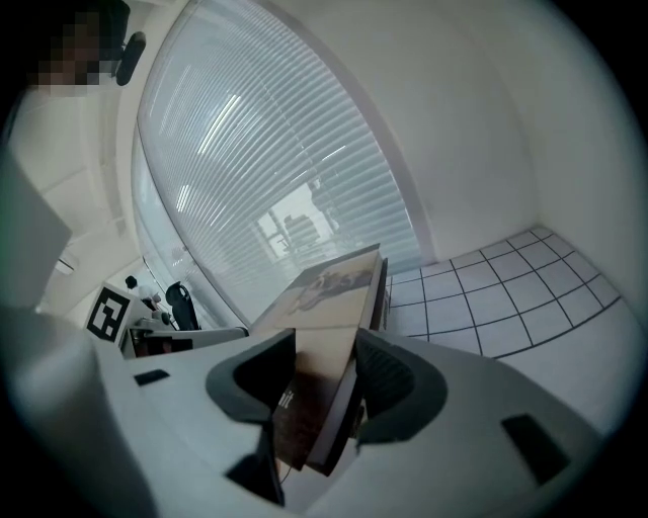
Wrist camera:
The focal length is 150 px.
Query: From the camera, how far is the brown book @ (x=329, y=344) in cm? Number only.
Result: 9.7
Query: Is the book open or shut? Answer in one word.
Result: Shut
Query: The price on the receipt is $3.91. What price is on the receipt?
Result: $3.91
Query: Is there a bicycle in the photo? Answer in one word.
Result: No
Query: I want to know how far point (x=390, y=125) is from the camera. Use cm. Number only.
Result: 20.6
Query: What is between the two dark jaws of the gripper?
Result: A book is held between the gripper's jaws.
